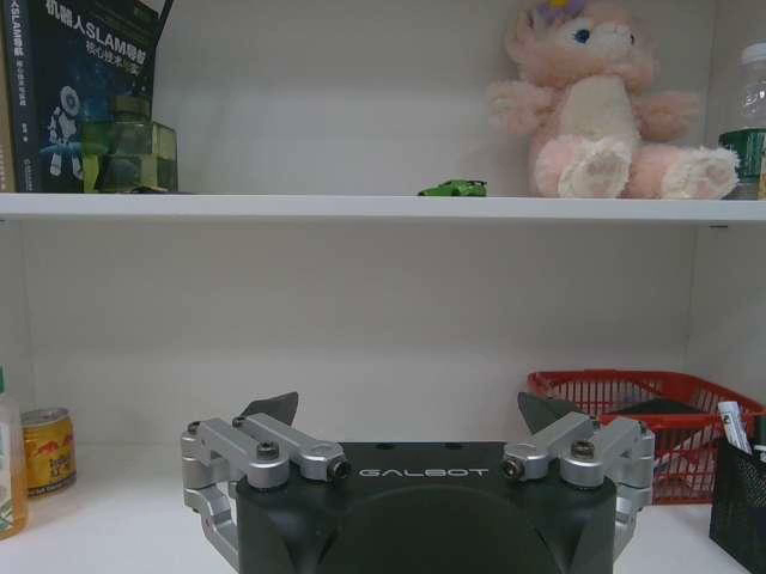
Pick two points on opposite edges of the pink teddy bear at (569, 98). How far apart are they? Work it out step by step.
Actual span ~ 24.6 cm
Edges: (489, 97), (697, 100)
Span in pixels = sqrt((697 - 489)**2 + (100 - 97)**2) = 208 px
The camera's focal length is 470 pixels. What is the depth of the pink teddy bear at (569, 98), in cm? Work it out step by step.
Distance = focal length * actual span / span in pixels = 470 * 24.6 / 208 = 55.6 cm
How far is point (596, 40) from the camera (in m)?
0.54
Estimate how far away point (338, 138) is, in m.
0.65
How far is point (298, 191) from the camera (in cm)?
66.0
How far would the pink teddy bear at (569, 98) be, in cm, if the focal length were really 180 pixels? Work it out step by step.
Distance = focal length * actual span / span in pixels = 180 * 24.6 / 208 = 21.3 cm
